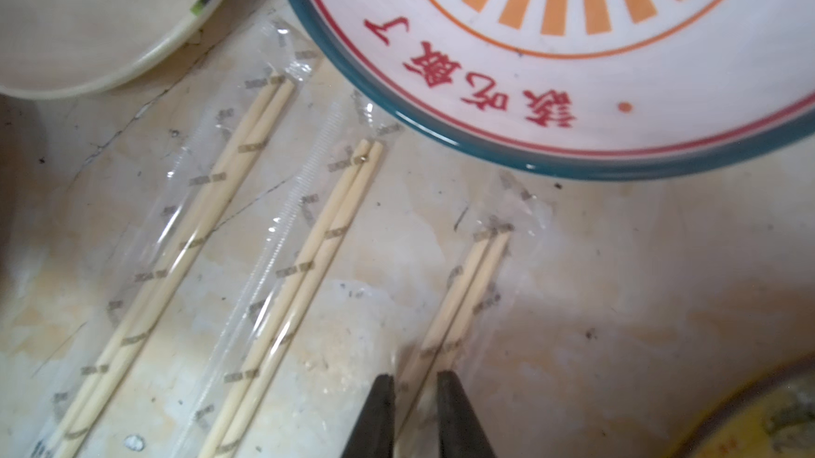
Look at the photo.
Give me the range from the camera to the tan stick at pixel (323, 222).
Approximately 11.1 centimetres
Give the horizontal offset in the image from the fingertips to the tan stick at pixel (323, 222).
3.2 centimetres to the left
